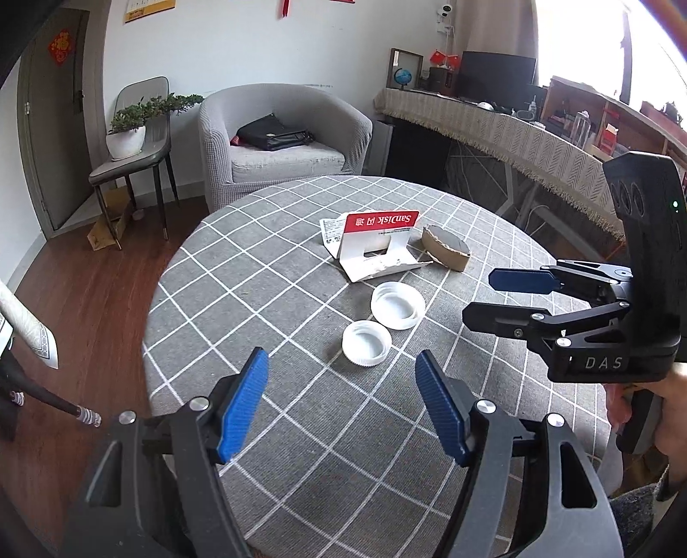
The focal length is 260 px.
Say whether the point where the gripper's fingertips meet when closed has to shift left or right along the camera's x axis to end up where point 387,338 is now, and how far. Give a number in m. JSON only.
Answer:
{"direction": "right", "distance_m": 0.030}

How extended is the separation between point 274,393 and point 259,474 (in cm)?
4.9

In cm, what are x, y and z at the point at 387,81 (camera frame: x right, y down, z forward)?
(29.4, -130.7, 131.5)

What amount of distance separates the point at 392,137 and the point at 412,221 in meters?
1.387

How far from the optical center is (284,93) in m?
1.130

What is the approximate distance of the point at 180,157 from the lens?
3.960 ft

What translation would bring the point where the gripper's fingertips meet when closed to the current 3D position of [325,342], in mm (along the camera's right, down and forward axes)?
(-10, 3, 41)

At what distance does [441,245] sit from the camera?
24.4 centimetres

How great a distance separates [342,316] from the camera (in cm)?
19.0

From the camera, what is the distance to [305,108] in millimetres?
1136

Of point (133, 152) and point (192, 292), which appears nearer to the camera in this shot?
point (192, 292)

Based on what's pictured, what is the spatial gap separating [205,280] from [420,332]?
0.576 ft

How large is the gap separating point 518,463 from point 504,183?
1.498 meters

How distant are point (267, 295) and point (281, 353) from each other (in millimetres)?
53

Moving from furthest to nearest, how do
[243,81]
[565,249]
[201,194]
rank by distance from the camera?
1. [201,194]
2. [243,81]
3. [565,249]

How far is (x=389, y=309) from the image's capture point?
0.640 feet

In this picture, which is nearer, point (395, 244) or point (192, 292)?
point (192, 292)

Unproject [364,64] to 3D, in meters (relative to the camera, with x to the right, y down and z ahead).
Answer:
(0.141, -1.354, 1.202)

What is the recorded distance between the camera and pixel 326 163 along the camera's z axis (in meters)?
1.018

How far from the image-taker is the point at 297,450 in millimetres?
118

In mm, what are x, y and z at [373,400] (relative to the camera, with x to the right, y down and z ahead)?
(19, 68, 144)

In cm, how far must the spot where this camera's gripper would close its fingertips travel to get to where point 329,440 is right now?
4.9

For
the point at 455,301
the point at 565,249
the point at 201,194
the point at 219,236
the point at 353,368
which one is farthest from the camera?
the point at 201,194

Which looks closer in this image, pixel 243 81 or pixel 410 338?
pixel 410 338

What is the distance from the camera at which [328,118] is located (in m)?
1.069

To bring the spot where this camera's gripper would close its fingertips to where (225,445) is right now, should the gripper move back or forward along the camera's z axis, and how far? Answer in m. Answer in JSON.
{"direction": "back", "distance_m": 0.071}

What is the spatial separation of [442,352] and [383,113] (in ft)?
5.557
